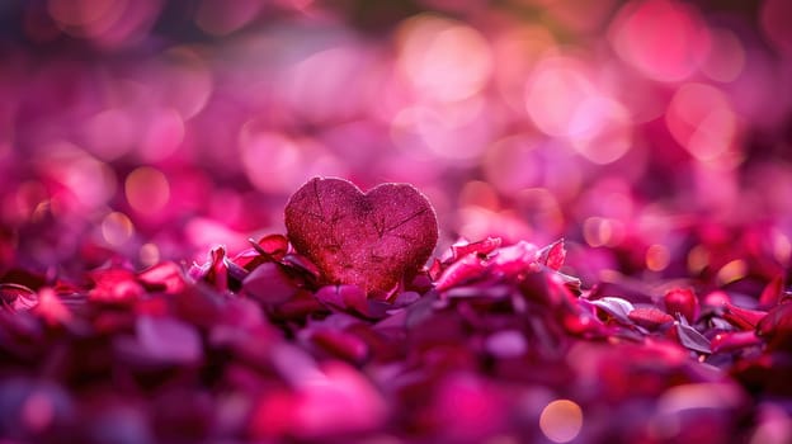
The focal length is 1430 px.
What's the real length of the red heart-shaped object, longest dimension, in centimeters? A rough figure will do.

4

Quick one: depth of the magenta petal at (168, 340), in centimeters? A rough figure will do.

35

